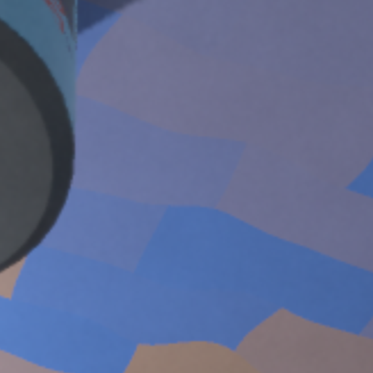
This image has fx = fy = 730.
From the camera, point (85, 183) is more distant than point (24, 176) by 14 cm.
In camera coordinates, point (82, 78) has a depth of 26 cm.
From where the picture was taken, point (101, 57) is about 25 cm away.
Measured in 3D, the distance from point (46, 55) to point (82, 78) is 13 cm.
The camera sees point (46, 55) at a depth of 13 cm.
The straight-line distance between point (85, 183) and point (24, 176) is 14 cm.
